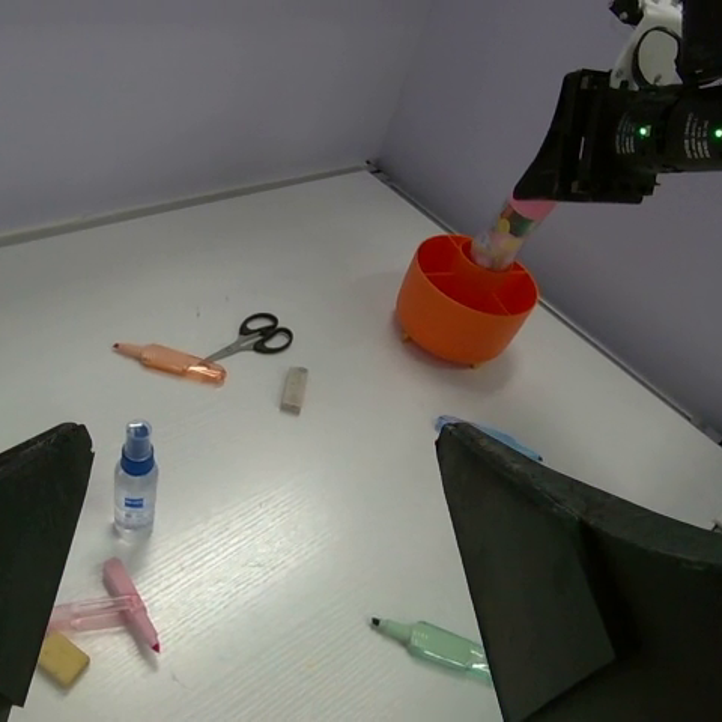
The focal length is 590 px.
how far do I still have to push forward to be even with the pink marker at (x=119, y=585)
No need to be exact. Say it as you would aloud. six centimetres
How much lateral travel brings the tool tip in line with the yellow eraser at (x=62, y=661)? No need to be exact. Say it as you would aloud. fourteen centimetres left
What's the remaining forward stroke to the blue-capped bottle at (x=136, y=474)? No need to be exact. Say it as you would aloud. twelve centimetres
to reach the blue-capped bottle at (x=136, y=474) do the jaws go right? no
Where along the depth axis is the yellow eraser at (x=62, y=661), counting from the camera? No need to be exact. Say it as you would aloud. thirty-nine centimetres
